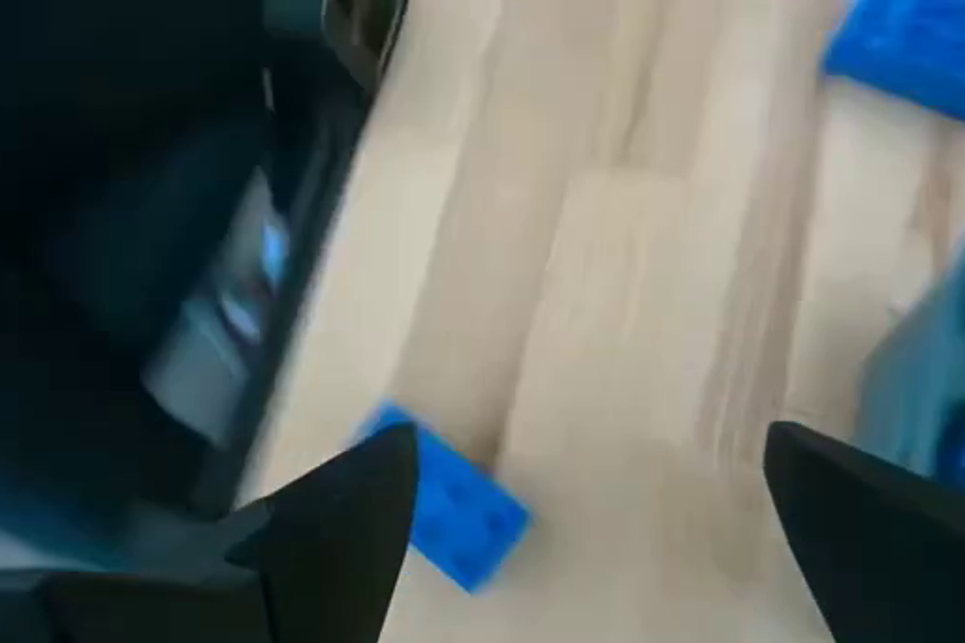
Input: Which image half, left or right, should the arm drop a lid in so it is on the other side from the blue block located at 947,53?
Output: left
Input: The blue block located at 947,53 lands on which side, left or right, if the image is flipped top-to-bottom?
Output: right
